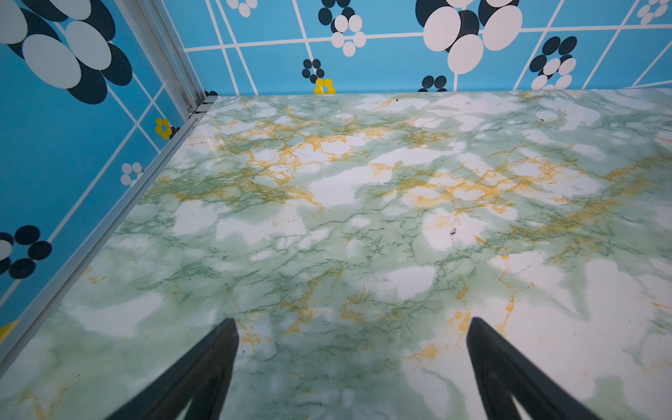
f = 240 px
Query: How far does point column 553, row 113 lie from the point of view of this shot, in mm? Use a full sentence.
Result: Along the camera's viewing axis, point column 553, row 113 is 332 mm out.
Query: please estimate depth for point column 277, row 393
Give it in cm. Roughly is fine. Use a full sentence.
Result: The depth of point column 277, row 393 is 15 cm.
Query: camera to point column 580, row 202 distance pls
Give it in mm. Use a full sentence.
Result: The distance from the camera to point column 580, row 202 is 232 mm.
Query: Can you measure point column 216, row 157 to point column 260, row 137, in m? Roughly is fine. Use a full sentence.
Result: Measured point to point, point column 216, row 157 and point column 260, row 137 are 0.06 m apart.
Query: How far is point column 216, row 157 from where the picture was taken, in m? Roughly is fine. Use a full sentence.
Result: Seen from the camera, point column 216, row 157 lies at a depth of 0.29 m.
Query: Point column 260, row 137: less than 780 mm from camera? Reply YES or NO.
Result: YES.
